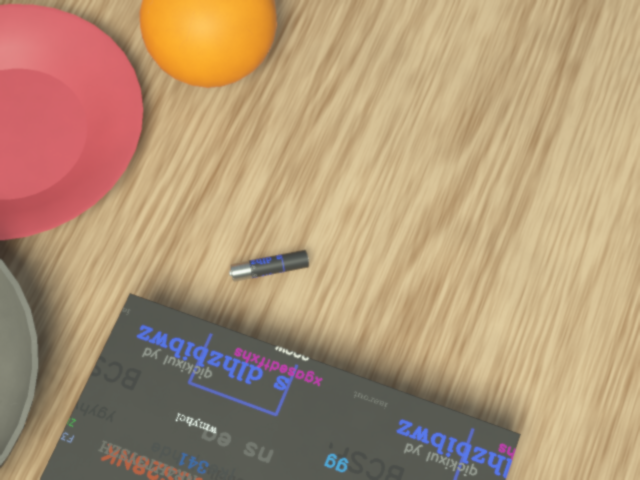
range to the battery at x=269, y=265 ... 81.7 centimeters
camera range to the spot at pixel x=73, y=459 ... 73.0 centimeters
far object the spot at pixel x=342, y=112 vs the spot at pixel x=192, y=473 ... the spot at pixel x=342, y=112
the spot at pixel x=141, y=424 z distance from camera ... 73.8 centimeters
